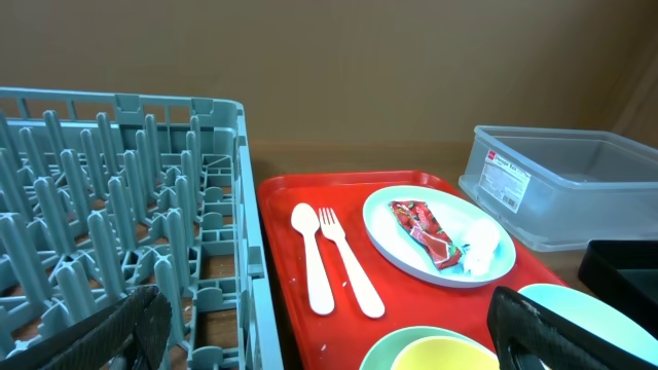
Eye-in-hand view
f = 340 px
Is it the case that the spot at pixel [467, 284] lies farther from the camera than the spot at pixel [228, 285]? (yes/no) yes
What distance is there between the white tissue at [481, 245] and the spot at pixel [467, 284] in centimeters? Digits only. 8.1
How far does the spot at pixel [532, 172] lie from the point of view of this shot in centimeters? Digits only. 41.1
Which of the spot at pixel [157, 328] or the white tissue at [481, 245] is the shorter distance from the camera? spot at pixel [157, 328]
